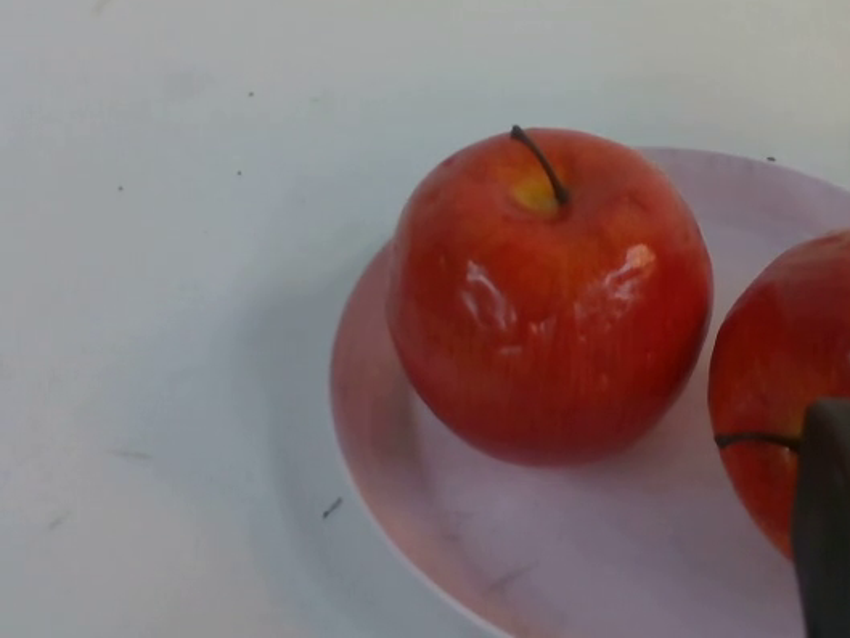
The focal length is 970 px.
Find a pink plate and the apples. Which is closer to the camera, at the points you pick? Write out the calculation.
Pink plate: pixel (563, 543), depth ≈ 23.3 cm
Apples: pixel (547, 291), depth ≈ 20.6 cm
Comparison: 20.6 < 23.3
Answer: apples
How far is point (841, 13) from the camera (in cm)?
43.1
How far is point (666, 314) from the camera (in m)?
0.216
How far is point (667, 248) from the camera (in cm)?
21.8
